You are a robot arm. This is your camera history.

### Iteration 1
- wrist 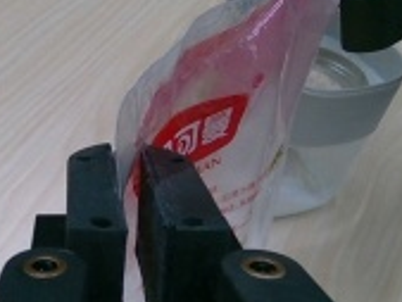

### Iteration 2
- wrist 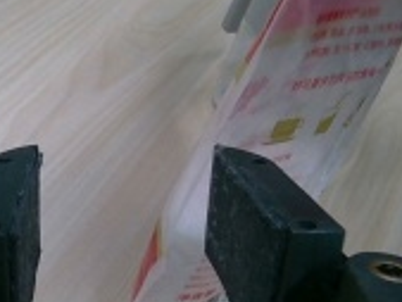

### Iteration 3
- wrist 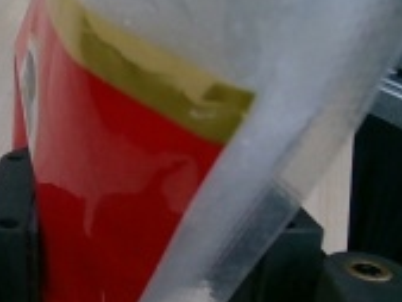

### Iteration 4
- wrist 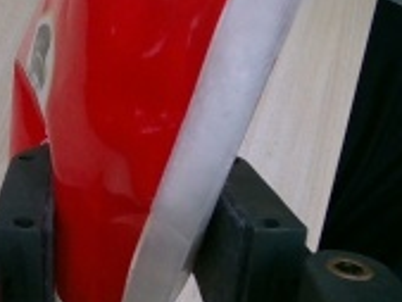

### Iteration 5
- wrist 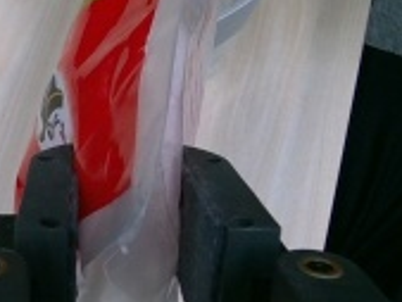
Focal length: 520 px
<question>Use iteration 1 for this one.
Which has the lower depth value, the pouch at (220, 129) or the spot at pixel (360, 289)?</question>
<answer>pouch at (220, 129)</answer>
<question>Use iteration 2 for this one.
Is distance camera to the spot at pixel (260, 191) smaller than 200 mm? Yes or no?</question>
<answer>Yes.</answer>
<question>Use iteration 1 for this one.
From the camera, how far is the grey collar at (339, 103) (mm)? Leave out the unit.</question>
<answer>276</answer>
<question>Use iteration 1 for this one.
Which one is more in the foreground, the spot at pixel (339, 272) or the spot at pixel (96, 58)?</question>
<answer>spot at pixel (339, 272)</answer>
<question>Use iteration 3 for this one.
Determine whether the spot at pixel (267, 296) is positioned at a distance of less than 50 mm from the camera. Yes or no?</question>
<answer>No.</answer>
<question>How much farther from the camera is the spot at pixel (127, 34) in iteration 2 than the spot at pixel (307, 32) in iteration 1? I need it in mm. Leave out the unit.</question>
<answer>262</answer>
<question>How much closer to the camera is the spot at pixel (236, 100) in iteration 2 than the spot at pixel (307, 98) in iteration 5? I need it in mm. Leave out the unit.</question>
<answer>227</answer>
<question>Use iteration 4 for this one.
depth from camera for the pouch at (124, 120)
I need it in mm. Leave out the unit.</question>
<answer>76</answer>
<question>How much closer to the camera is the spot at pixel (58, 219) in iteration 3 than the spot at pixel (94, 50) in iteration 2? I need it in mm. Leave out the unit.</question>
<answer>299</answer>
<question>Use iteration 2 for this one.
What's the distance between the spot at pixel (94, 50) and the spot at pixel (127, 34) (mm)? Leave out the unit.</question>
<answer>36</answer>
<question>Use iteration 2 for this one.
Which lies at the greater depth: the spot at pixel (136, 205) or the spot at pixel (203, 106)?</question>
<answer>spot at pixel (203, 106)</answer>
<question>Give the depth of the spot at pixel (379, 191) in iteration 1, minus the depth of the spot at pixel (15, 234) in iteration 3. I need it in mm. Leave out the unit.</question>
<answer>300</answer>
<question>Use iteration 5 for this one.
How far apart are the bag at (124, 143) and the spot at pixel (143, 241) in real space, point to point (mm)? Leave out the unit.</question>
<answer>20</answer>
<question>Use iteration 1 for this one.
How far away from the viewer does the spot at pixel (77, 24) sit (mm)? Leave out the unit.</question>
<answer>459</answer>
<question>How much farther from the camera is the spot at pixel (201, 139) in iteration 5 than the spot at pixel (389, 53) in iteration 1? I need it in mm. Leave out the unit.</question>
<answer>54</answer>
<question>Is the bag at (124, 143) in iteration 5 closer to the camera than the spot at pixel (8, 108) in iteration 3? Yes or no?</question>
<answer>Yes.</answer>
